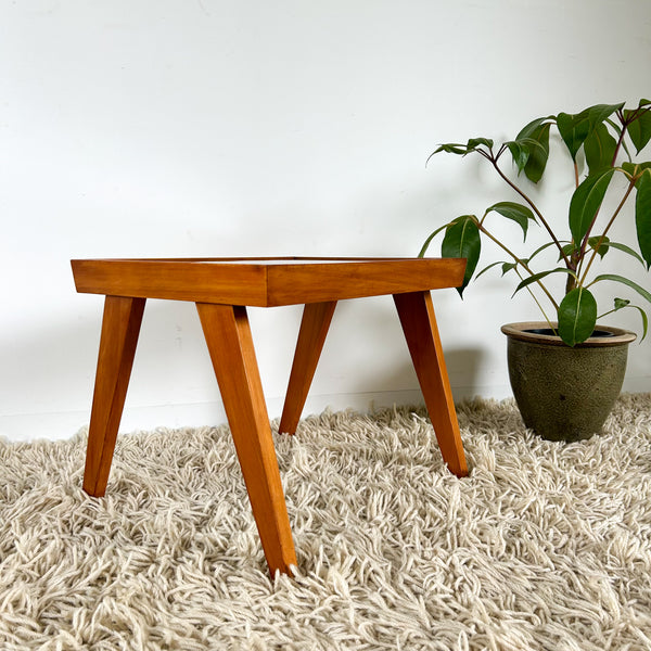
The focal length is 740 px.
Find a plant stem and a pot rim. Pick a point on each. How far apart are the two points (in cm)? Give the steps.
Plant stem: pixel (534, 208), depth ≈ 170.5 cm
Pot rim: pixel (557, 340), depth ≈ 156.7 cm
Offset in the image plane ≈ 30.2 cm
Depth offset = 170.5 − 156.7 = 13.8 cm
Straight-line distance = √(offset in the image plane² + depth offset²) = √(30.2² + 13.8²) = 33.2 cm
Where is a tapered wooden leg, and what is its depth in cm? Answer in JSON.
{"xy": [249, 426], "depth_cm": 107.9}
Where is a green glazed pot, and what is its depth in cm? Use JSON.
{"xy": [565, 378], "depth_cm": 156.8}
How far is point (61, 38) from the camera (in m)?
1.56
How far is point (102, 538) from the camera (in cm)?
118.5
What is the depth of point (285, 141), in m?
1.72
